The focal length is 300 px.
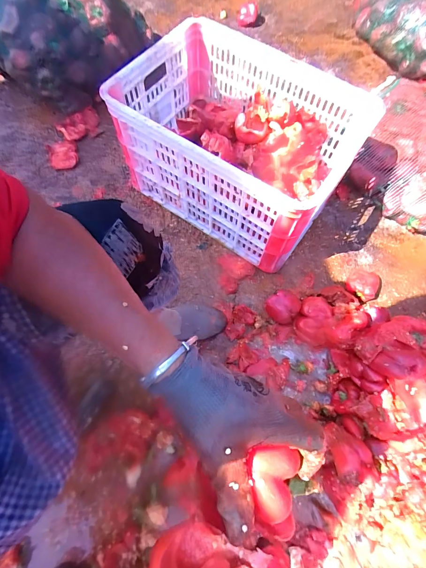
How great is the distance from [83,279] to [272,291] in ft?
1.99

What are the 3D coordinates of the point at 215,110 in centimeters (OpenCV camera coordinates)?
(0.6, -49.1, 85.7)

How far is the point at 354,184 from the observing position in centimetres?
89.6

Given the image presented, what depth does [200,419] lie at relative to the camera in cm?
23.1

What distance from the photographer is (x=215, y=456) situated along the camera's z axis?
226 mm

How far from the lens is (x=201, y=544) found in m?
0.22

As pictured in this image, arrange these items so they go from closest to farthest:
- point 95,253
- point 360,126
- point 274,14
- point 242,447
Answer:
point 242,447 → point 95,253 → point 360,126 → point 274,14

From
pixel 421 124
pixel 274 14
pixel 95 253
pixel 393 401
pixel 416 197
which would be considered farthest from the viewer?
pixel 274 14

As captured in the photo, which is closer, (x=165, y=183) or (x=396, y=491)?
(x=396, y=491)

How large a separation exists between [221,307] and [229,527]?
0.57 meters

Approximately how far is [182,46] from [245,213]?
484mm

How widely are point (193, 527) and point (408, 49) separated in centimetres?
147.0

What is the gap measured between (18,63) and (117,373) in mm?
952

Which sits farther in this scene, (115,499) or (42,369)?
(115,499)

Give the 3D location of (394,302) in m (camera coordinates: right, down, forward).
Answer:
(0.482, 0.049, 0.804)

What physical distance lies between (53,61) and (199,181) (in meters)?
0.66

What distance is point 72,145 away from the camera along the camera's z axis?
95.6 cm

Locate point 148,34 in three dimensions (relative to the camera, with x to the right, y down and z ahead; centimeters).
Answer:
(-22.7, -87.2, 105.6)

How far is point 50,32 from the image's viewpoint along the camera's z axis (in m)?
0.86

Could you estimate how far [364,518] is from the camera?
593 mm

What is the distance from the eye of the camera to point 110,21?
0.92 metres

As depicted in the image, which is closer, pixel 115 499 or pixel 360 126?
pixel 115 499

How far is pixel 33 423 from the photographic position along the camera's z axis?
0.34m
